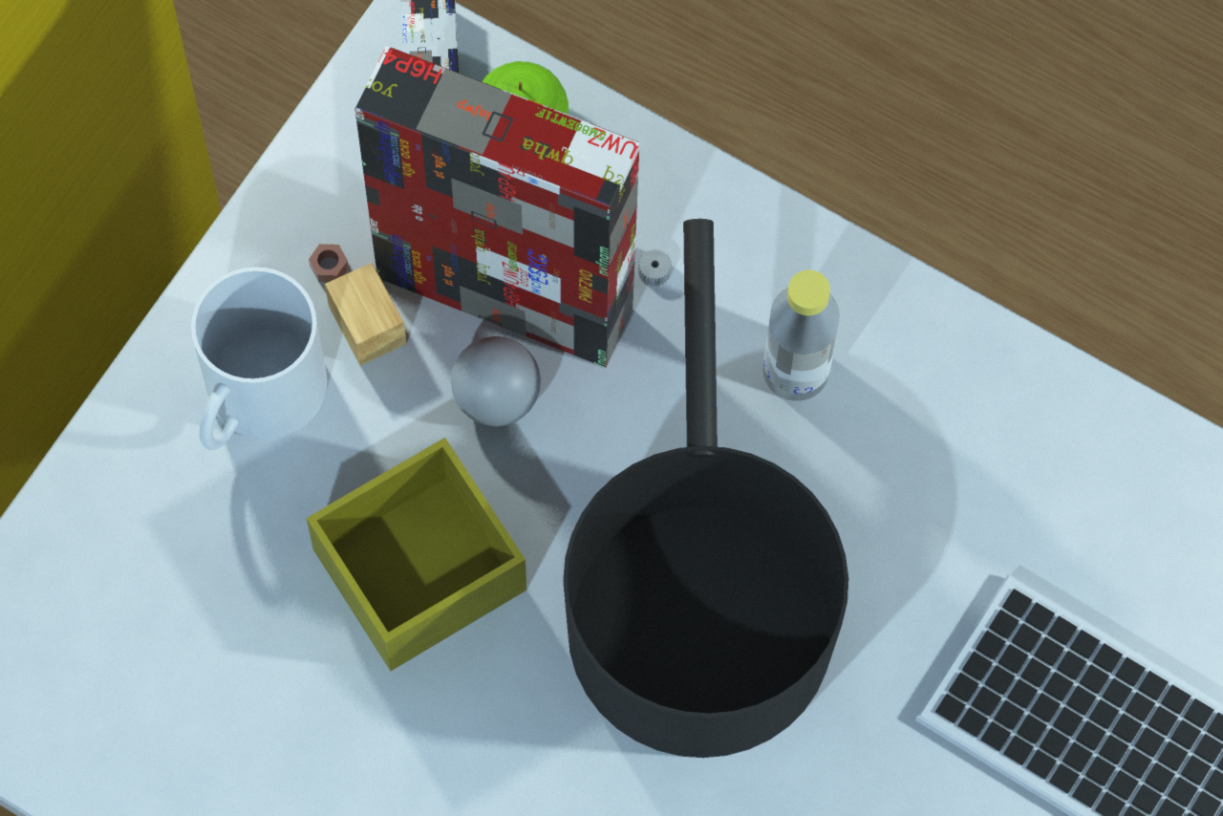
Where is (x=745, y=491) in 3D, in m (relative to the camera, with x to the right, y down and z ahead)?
(0.098, 0.061, 2.491)

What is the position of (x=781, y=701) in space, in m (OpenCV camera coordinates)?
(0.118, 0.204, 2.377)

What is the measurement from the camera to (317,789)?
8.061 ft

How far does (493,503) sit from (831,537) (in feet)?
0.89

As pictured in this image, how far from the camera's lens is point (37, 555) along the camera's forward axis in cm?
251.9

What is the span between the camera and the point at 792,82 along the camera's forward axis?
11.736 feet

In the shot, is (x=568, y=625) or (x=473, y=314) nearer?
(x=568, y=625)

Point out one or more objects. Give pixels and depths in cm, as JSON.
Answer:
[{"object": "block", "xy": [365, 313], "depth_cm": 254.4}, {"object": "gear", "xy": [654, 268], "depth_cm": 259.3}]

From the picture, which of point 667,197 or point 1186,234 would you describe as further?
point 1186,234

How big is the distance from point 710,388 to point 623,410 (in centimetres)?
13.8

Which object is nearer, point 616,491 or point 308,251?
point 616,491

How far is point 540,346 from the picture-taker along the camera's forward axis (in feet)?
8.47

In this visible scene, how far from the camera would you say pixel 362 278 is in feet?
8.38

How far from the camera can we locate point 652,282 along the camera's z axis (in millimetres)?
2598

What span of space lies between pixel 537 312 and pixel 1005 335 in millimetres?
358

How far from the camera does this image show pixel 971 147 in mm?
3552

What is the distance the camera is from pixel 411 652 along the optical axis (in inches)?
97.58

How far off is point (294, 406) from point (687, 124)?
1.13 m
